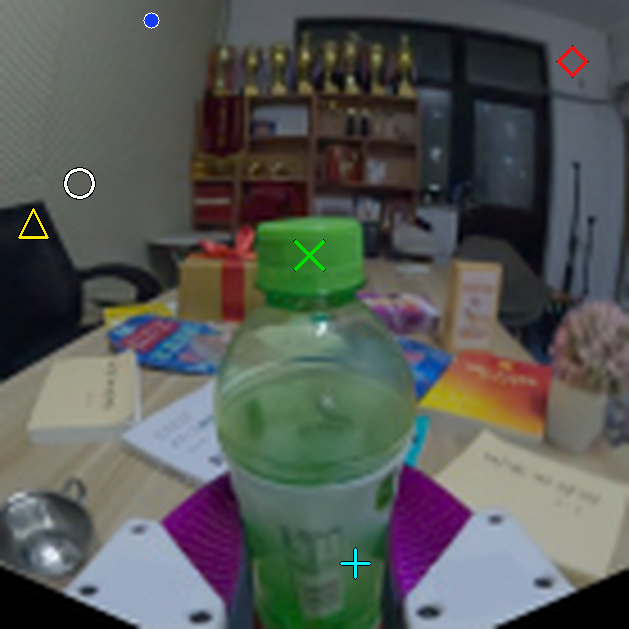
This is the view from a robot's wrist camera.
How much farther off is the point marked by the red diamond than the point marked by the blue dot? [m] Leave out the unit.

0.58

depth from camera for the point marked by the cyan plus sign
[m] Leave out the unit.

0.10

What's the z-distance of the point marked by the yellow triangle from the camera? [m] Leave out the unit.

1.26

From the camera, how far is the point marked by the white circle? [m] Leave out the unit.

1.73

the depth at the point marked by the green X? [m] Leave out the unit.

0.09

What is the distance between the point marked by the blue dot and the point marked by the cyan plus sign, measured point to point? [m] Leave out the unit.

2.88

